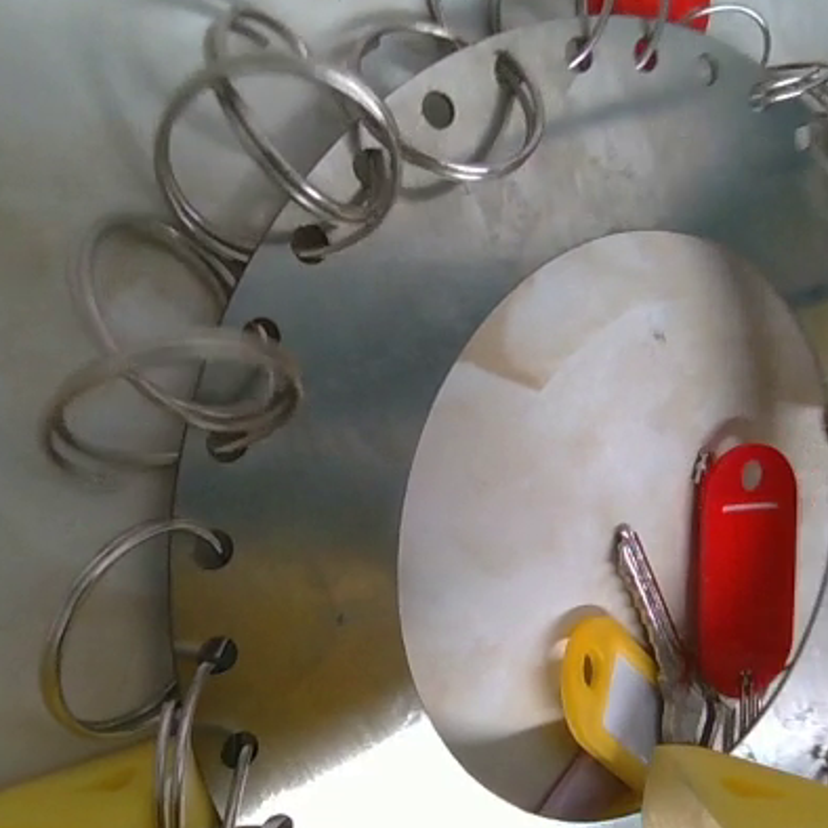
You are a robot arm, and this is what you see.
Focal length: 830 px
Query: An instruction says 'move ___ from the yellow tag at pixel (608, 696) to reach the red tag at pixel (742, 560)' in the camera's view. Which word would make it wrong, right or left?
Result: left
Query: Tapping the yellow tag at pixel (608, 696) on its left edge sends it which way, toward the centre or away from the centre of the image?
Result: away from the centre
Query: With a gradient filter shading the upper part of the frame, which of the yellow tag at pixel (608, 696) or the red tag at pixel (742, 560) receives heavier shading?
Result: the red tag
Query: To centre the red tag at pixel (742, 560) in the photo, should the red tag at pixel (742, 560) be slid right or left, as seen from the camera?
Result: left
